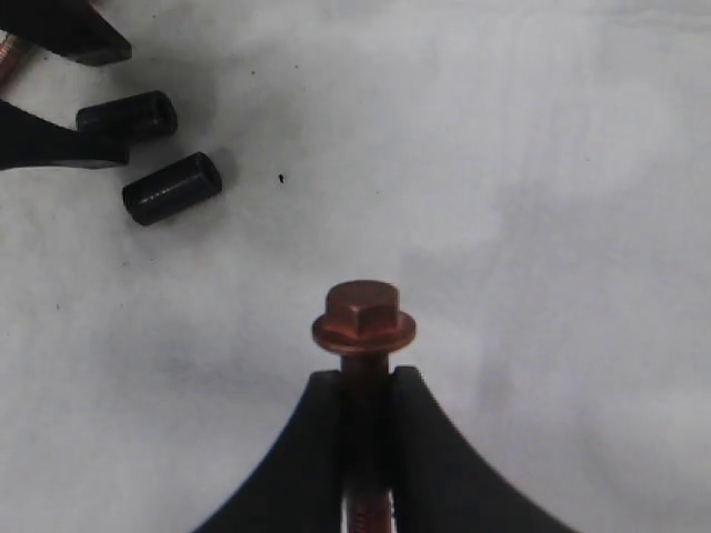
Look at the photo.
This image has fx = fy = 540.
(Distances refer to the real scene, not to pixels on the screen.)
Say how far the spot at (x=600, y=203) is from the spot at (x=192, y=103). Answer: 14.9 cm
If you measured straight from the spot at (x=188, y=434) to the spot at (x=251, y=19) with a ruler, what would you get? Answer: 15.6 cm
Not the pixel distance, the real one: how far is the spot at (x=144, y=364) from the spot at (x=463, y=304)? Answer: 12.1 cm
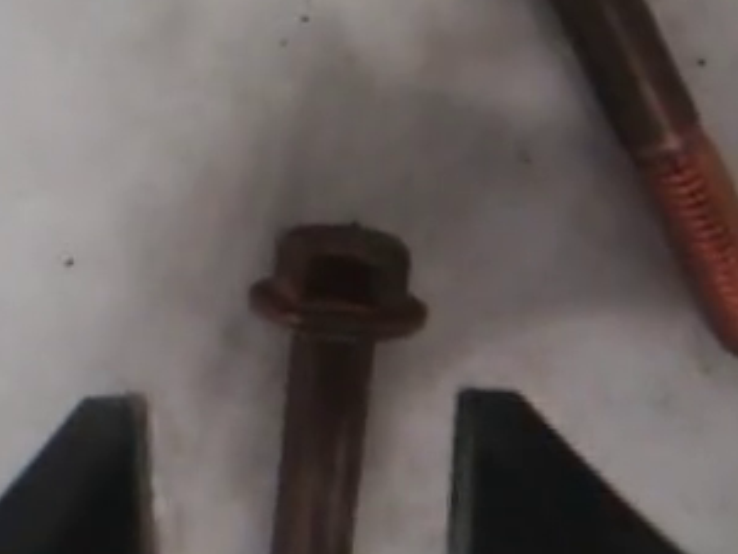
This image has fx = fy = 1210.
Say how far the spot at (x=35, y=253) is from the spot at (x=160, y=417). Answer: 2.6 cm
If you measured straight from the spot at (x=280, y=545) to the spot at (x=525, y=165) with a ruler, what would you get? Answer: 5.7 cm
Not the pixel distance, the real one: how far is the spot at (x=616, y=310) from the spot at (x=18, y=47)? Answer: 8.5 cm
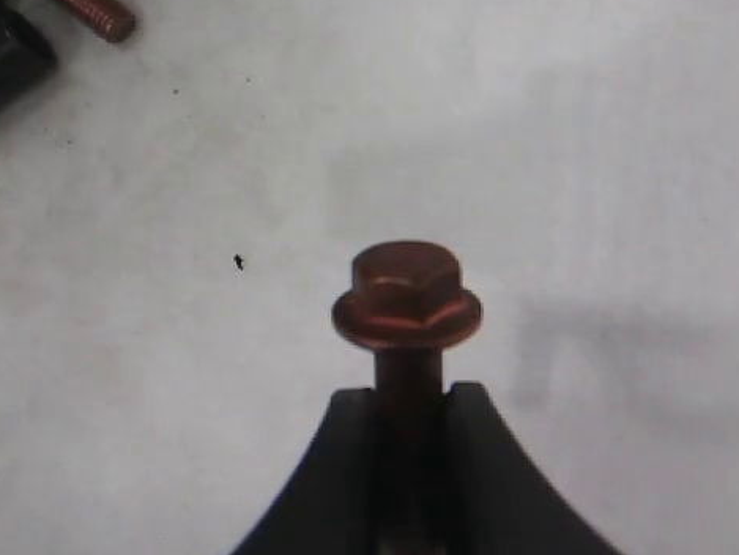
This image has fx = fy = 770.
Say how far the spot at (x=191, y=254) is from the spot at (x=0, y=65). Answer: 5.9 cm
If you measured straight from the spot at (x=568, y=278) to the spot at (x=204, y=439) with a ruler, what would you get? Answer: 9.2 cm
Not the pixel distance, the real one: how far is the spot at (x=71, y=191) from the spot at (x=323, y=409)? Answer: 7.7 cm
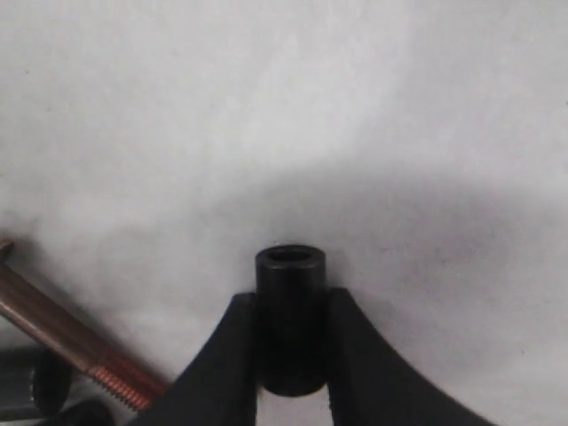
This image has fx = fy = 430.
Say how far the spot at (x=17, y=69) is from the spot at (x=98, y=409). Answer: 9.2 cm
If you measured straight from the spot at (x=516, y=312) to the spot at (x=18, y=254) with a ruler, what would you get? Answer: 13.2 cm
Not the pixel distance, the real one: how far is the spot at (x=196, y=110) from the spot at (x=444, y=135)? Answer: 6.1 cm
